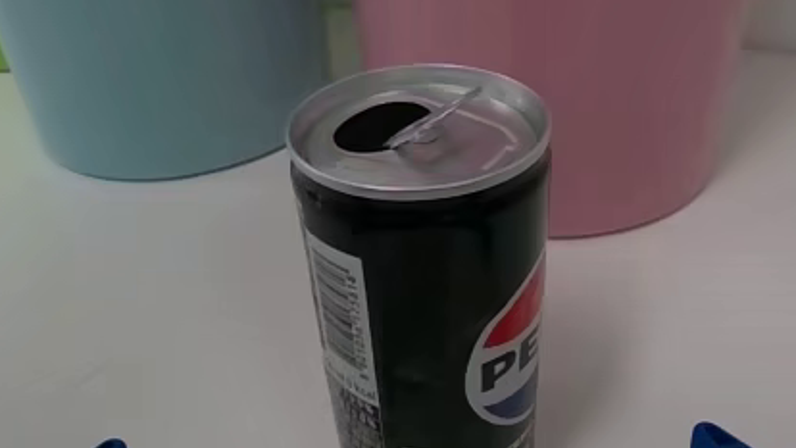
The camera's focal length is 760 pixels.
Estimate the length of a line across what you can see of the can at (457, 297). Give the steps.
Actual span: about 4.8 cm
Endpoints: (315, 308), (543, 291)
Span in pixels = sqrt((543 - 315)^2 + (308 - 291)^2) = 229 px
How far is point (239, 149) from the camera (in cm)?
33.8
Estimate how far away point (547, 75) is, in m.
0.243
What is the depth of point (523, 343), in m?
0.161
